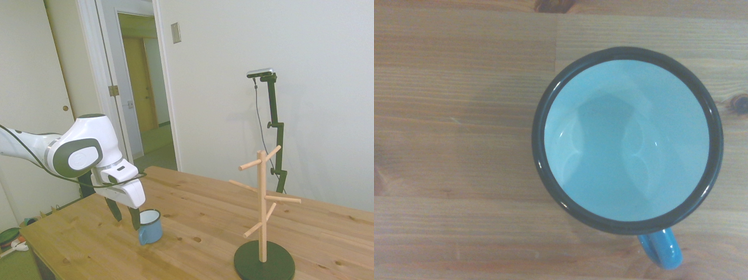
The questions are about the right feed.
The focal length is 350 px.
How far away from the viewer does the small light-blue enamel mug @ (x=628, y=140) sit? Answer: about 24.4 centimeters
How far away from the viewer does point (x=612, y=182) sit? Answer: about 23.9 centimeters
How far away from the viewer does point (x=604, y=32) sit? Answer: about 26.2 centimeters
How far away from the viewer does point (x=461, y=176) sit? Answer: about 24.6 centimeters
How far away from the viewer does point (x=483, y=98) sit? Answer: about 25.4 centimeters
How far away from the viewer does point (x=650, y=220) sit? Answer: about 17.6 centimeters
